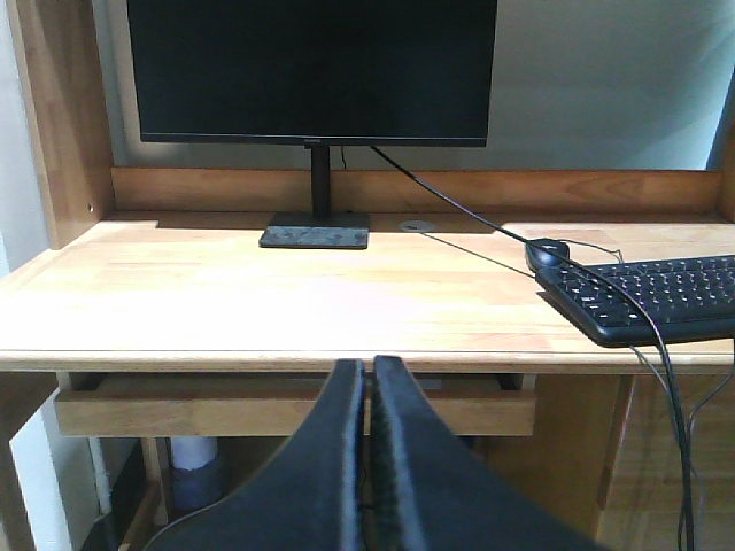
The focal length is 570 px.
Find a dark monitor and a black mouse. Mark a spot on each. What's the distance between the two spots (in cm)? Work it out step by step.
Dark monitor: at (311, 69), depth: about 84.9 cm
Black mouse: at (550, 254), depth: about 80.6 cm
Gap across the image: about 43.8 cm
Depth gap = 84.9 - 80.6 = 4.3 cm
Distance = sqrt(gap across the image^2 + depth gap^2) = sqrt(43.8^2 + 4.3^2) = 44.0 cm
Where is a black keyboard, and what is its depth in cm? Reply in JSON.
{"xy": [655, 299], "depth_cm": 69.6}
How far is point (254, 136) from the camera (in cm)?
89.0
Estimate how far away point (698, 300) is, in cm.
69.5
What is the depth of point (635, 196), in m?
1.130
